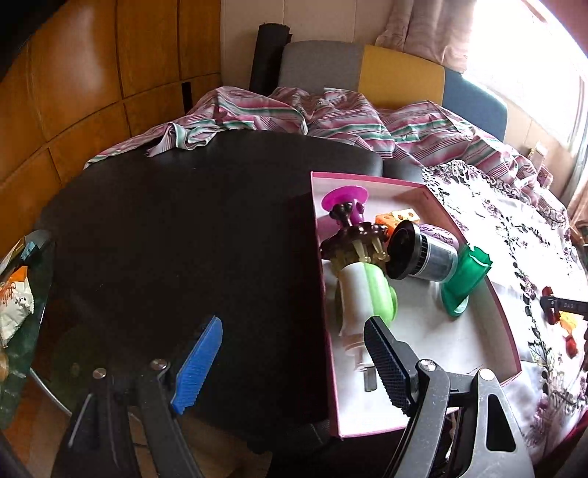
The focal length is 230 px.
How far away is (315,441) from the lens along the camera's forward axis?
12.3 centimetres

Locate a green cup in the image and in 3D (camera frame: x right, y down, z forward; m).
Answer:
(465, 279), at (0.171, 0.022, 0.175)

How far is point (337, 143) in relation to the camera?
0.476 metres

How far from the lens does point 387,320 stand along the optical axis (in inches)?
5.31

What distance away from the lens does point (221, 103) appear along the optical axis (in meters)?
0.544

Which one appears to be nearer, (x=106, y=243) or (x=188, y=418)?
(x=188, y=418)

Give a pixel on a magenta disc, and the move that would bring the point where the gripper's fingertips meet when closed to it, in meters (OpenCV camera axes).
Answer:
(343, 193), offset (0.057, -0.104, 0.105)

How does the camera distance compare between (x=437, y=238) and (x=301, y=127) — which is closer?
(x=437, y=238)

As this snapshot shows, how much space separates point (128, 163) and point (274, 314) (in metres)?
0.558

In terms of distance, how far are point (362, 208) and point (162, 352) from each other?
0.244 metres

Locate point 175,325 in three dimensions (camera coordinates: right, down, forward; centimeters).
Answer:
(-10.6, 6.3, 18.1)

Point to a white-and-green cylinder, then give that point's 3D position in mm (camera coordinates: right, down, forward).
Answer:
(363, 298), at (46, 26, 138)

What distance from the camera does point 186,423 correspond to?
12.5 cm

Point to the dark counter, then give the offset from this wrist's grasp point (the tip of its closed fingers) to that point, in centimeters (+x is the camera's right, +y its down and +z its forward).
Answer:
(183, 239), offset (-13.2, -5.6, 12.3)

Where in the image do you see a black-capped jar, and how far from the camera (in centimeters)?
[422,253], 18.1 centimeters

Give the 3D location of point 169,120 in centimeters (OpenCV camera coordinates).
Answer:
(-61.1, -68.5, 85.3)

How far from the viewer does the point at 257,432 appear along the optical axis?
126mm

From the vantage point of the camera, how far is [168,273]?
0.219 meters

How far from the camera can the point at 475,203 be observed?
0.351m

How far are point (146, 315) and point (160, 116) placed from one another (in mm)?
1065

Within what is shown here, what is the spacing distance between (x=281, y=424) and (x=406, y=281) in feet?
0.577

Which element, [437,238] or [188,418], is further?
[437,238]
